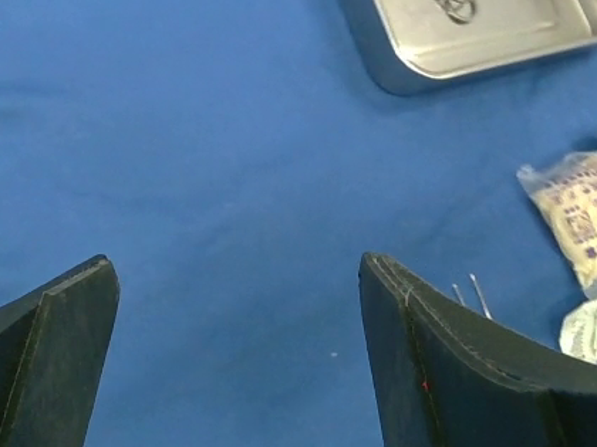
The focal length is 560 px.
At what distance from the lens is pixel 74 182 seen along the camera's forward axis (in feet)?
0.971

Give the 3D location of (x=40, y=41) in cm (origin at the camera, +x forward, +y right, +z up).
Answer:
(30.4, -14.8, 10.4)

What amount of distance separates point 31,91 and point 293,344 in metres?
0.204

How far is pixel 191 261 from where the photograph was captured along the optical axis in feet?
1.019

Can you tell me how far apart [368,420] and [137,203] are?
0.595 ft

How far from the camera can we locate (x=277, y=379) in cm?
31.4

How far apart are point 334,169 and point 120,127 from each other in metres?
0.134

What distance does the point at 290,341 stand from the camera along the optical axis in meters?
0.321

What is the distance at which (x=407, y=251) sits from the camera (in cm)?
36.2

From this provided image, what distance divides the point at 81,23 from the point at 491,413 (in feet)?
1.053

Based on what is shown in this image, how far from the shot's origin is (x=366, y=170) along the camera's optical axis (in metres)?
0.364

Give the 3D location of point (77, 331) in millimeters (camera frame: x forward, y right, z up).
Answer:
(115, -46, -23)

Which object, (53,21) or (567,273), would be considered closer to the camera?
(53,21)

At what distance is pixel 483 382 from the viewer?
0.071m

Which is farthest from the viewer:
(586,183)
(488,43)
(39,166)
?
(488,43)

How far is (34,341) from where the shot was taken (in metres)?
0.093

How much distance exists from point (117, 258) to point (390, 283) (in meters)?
0.212

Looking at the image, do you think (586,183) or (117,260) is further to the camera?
(586,183)

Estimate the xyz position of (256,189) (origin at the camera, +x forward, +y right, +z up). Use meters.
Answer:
(0.334, -0.026, 0.021)

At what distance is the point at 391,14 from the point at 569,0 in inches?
7.06

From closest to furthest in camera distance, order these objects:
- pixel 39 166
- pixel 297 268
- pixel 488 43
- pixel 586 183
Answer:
pixel 39 166 → pixel 297 268 → pixel 586 183 → pixel 488 43

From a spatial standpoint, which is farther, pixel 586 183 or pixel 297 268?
pixel 586 183

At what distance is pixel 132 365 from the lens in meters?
0.288
